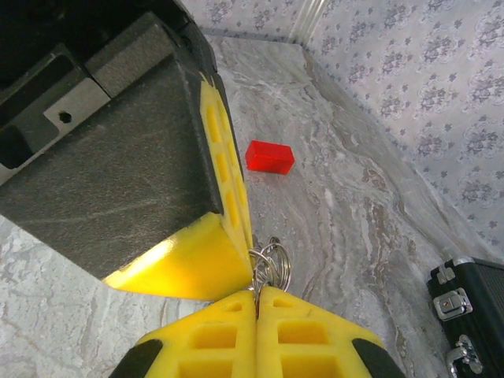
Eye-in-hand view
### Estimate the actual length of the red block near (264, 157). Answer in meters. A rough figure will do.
Somewhere around 0.07 meters.

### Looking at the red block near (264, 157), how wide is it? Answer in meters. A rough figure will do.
I'd put it at 0.04 meters.

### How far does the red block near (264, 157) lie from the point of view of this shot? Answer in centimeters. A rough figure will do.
Approximately 41 centimeters.

